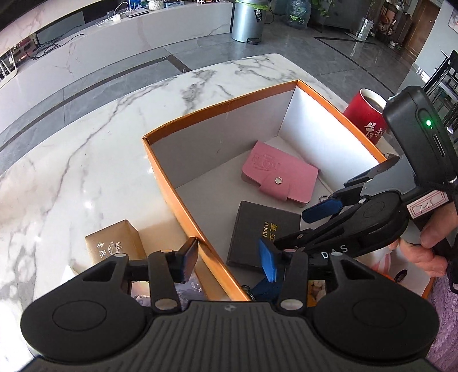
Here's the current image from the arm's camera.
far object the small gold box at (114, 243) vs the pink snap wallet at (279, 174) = pink snap wallet
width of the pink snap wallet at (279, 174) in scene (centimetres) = 10.2
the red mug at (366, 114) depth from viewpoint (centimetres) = 30.6
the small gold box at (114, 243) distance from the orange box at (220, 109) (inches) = 7.1
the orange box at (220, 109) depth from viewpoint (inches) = 8.2
